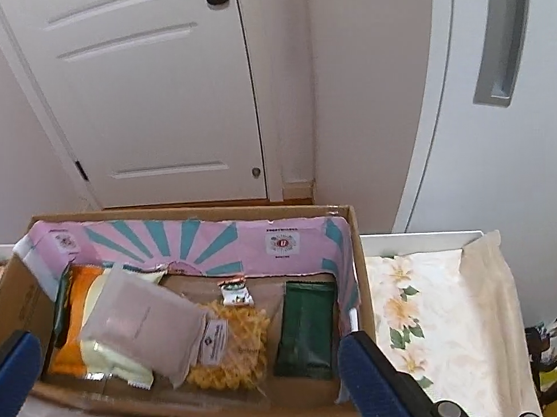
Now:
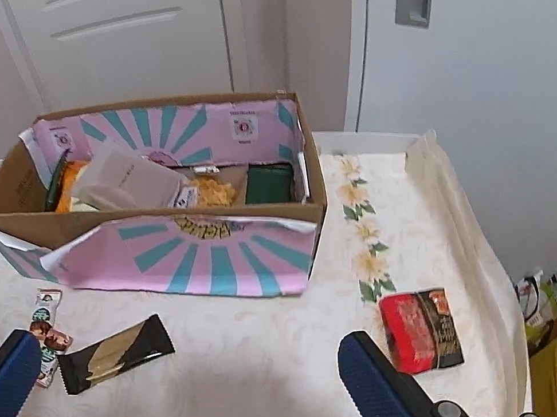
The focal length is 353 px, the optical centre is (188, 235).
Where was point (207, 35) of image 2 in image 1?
[226, 53]
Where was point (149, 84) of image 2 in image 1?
[166, 106]
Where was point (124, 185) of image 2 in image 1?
[141, 333]
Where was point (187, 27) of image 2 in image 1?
[204, 45]
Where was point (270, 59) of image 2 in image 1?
[295, 77]
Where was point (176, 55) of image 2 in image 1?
[194, 75]
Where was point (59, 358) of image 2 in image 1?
out of view
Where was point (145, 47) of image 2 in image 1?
[160, 67]
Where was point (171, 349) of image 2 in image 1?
out of view
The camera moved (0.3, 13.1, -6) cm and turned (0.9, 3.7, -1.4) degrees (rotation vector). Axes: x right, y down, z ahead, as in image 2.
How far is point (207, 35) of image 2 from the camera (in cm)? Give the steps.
In image 1: (226, 53)
Lens distortion: too large to triangulate
Depth by eye ≈ 104.0 cm
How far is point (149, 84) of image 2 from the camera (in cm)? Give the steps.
In image 1: (166, 106)
Lens distortion: too large to triangulate
Depth by eye ≈ 121.4 cm
